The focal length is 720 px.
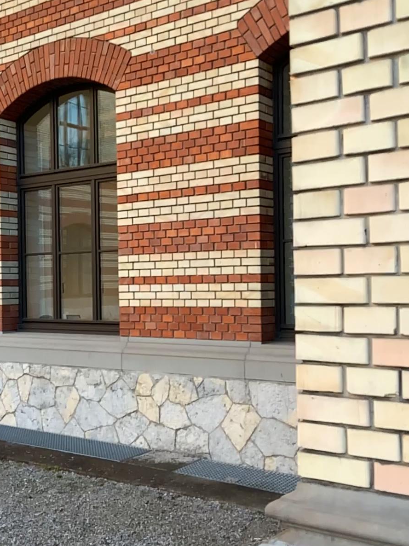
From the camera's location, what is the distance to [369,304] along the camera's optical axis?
1.68 meters

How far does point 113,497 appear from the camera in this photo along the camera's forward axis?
16.2ft

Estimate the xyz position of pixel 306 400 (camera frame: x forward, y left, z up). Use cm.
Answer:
(178, -25, -31)

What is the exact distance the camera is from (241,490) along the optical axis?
485cm

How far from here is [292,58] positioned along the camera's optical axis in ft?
5.90

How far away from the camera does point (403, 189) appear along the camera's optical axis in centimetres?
163

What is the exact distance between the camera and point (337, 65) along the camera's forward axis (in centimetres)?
171

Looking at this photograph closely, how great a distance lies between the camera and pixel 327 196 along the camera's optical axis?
1738 millimetres

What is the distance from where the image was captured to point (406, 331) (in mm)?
1624

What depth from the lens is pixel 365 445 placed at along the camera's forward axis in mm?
1676
